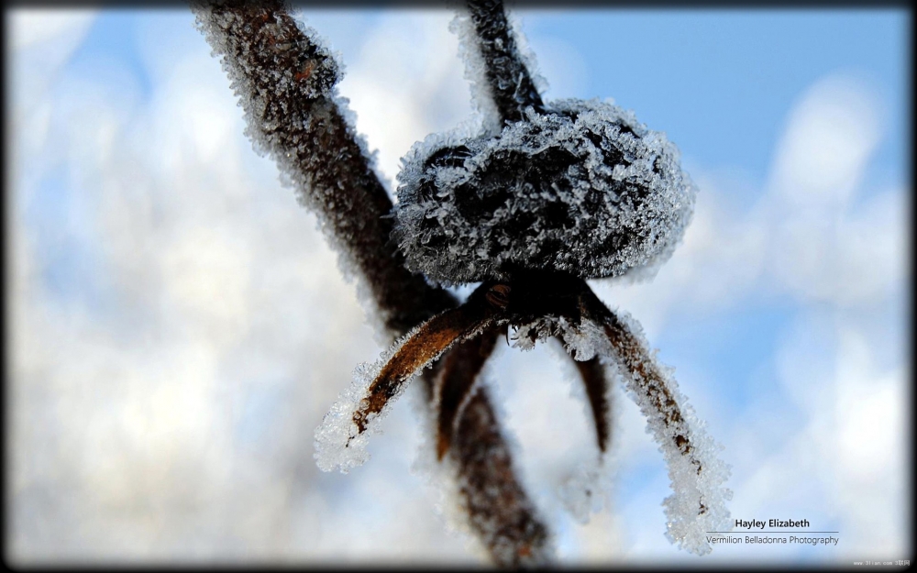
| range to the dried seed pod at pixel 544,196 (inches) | 1.6 |
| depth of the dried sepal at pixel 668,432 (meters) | 0.046 |
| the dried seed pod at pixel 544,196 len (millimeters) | 15 |
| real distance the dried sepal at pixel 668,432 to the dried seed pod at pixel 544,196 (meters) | 0.015 |
